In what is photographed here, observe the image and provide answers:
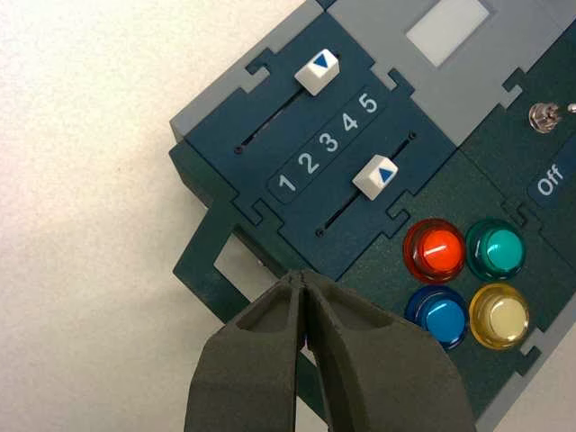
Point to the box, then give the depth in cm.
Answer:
(481, 99), 21.4 cm

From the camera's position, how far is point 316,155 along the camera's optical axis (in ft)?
0.64

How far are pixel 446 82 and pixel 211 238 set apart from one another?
5.88 inches

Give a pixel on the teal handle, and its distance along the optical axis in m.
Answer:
[201,260], 0.181 m

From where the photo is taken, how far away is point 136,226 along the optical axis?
25.6cm

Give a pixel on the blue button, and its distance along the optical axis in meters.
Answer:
(437, 315), 0.187 meters

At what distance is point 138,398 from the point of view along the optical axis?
0.25 m

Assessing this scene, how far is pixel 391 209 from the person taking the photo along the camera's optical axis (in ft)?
0.65

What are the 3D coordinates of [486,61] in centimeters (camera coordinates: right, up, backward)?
(10.9, 8.5, -21.7)

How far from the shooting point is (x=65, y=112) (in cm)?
25.5

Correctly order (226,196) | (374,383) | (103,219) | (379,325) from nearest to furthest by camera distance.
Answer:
1. (374,383)
2. (379,325)
3. (226,196)
4. (103,219)

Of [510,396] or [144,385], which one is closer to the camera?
[510,396]

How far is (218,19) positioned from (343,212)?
0.18 m

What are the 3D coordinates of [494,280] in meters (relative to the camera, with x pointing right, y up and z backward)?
(0.106, -0.033, -0.202)

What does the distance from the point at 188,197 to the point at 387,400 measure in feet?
0.71

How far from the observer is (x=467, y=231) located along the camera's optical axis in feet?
0.67

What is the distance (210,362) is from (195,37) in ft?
0.85

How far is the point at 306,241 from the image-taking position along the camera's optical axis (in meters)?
0.19

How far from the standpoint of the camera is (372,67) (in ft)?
0.67

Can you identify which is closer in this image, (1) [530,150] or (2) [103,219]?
(1) [530,150]
